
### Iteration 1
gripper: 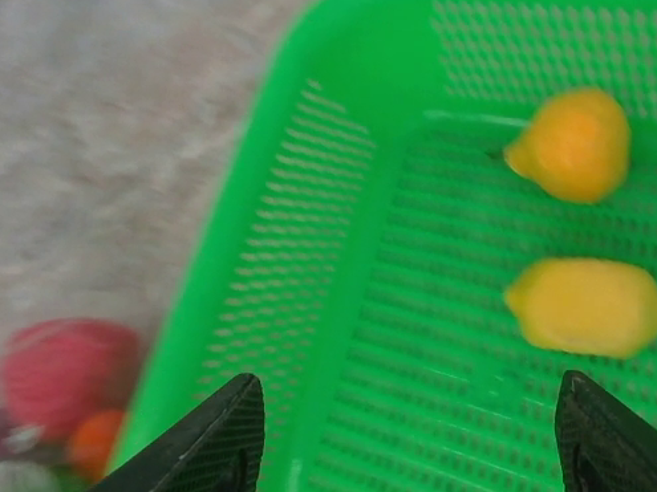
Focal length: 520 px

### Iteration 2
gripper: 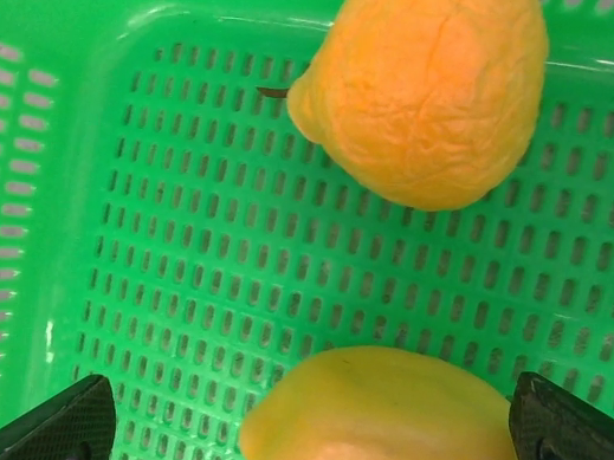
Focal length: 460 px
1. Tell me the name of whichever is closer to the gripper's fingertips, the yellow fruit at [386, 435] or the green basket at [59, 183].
yellow fruit
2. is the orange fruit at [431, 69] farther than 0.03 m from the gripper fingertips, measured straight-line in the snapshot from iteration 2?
yes
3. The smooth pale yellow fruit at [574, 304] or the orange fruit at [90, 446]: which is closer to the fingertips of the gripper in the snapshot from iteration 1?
smooth pale yellow fruit
